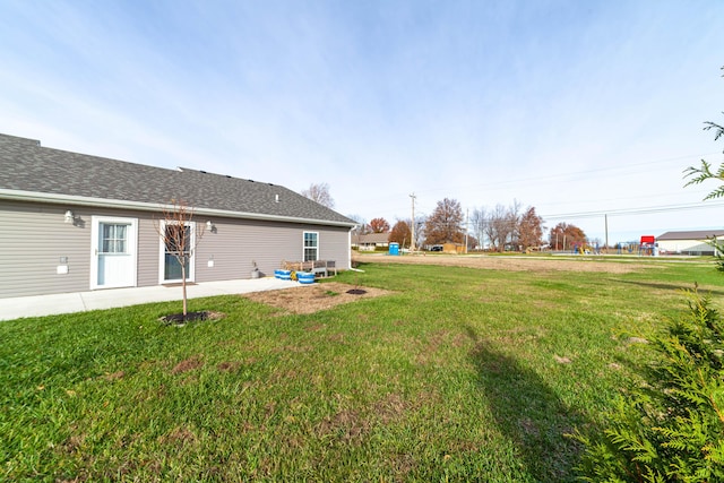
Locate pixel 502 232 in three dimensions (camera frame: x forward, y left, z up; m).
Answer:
(57.81, -31.25, 2.01)

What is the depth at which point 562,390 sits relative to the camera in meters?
3.02

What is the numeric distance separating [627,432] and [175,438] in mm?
3101

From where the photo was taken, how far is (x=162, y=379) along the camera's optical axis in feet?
10.2

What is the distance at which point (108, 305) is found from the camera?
632cm

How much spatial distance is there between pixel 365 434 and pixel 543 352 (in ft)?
11.0

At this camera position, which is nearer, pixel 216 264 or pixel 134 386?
pixel 134 386

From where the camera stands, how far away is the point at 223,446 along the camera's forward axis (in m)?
2.14

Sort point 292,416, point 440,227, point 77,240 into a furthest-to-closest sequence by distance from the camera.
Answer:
point 440,227, point 77,240, point 292,416

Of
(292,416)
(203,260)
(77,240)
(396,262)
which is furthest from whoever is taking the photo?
(396,262)

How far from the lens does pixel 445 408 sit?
266cm

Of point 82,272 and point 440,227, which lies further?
point 440,227

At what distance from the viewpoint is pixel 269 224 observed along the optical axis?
1228cm

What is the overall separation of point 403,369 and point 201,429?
7.53 feet

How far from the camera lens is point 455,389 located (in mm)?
3018

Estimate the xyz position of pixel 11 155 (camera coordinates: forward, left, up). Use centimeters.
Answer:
(853, 1146, 282)

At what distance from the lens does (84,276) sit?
8.05 meters

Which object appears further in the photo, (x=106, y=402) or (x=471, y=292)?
(x=471, y=292)

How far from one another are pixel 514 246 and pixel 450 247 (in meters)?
16.1

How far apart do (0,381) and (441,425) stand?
4845 millimetres

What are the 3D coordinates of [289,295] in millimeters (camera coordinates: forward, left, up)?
(8141, 2280, -1696)

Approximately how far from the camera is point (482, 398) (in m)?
2.84

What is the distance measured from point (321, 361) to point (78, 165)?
12.1 meters
